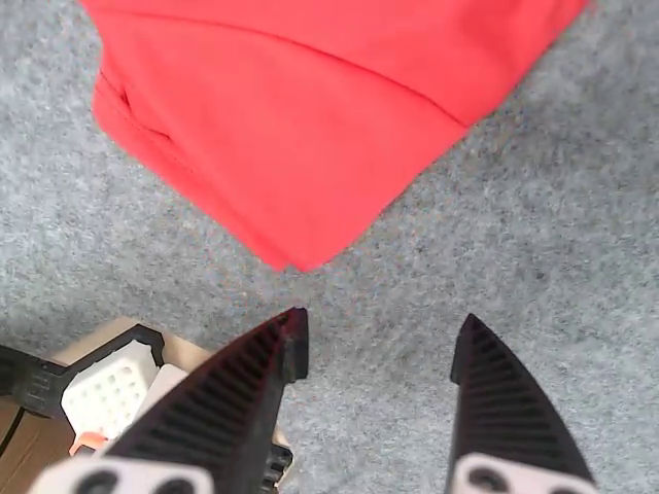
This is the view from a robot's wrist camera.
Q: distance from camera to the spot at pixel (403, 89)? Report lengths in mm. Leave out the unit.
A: 156
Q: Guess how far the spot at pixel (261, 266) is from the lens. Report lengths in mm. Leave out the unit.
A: 219
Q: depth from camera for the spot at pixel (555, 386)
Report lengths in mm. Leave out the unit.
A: 244
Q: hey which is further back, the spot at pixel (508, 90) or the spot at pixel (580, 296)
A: spot at pixel (580, 296)
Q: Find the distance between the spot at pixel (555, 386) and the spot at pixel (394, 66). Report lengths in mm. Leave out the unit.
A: 187
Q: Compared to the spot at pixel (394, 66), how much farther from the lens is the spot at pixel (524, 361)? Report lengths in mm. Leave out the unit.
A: 85
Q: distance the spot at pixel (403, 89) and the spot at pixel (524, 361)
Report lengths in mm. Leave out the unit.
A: 156
